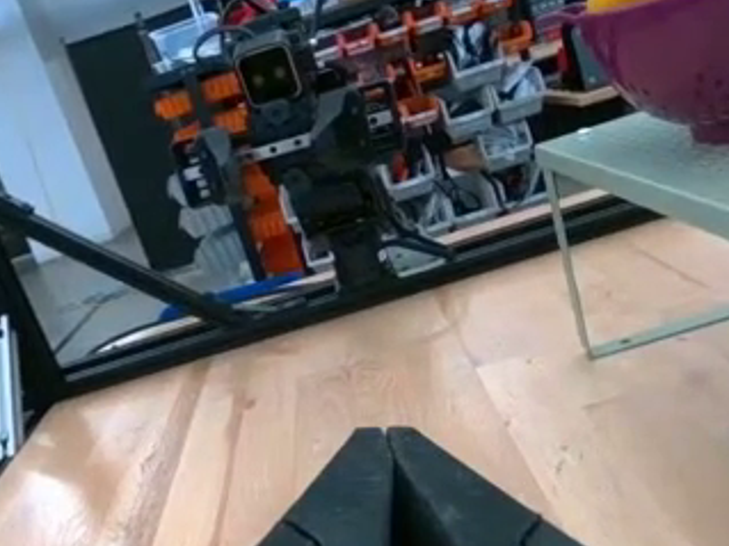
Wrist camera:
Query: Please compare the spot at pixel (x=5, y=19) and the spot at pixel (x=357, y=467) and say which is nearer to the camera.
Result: the spot at pixel (x=357, y=467)
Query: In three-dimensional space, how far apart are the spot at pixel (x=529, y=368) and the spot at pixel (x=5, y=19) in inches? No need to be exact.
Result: 196 inches
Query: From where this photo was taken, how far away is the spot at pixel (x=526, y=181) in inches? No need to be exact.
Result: 97 inches
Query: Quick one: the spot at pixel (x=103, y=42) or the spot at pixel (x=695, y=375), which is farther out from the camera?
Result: the spot at pixel (x=103, y=42)
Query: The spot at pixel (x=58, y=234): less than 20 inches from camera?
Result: no
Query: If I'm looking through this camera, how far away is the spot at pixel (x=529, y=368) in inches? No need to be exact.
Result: 21 inches
